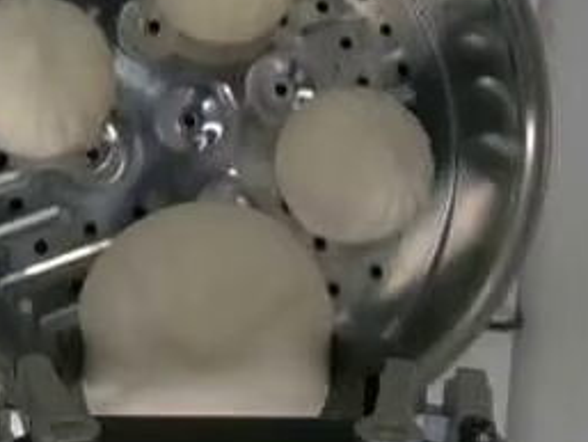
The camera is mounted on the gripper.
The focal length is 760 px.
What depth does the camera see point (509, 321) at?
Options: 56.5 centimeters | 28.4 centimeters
56.5 centimeters

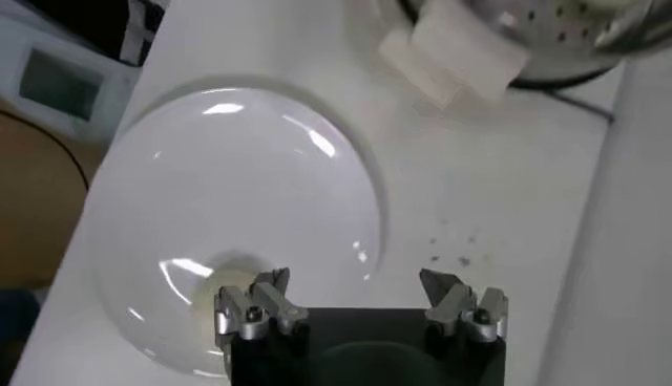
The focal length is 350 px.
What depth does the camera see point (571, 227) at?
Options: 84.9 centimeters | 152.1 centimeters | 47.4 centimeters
47.4 centimeters

